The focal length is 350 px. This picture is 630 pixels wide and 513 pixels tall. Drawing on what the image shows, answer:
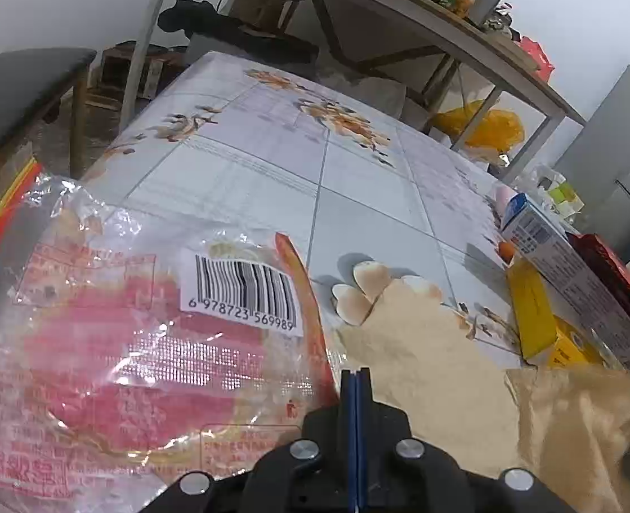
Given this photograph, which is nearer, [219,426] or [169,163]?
[219,426]

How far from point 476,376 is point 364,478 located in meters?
0.12

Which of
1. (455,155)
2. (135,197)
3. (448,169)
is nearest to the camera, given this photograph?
(135,197)

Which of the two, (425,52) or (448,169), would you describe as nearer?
(448,169)

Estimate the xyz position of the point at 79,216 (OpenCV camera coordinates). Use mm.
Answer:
(-111, -22, 136)

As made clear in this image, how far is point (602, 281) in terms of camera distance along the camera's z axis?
20.3 cm

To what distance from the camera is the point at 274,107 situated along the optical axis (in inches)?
13.33

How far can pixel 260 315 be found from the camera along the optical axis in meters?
0.13

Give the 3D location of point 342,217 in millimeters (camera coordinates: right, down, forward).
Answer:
(17, -25, 223)

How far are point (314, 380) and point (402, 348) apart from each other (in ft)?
0.17

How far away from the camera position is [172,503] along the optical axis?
0.06m

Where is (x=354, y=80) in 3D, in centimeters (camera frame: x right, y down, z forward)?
(13.3, -67.3, 119.5)

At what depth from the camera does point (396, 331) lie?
0.530 feet

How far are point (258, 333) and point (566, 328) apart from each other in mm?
199

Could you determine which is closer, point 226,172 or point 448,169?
point 226,172

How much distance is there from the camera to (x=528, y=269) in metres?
0.24

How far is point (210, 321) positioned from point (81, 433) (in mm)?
61

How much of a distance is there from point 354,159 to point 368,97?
1038mm

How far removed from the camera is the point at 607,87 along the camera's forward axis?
1.44 metres

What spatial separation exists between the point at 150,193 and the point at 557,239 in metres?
0.27

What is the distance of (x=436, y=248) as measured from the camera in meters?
0.25

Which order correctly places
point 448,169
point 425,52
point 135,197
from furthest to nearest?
point 425,52, point 448,169, point 135,197

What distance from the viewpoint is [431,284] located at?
8.27 inches
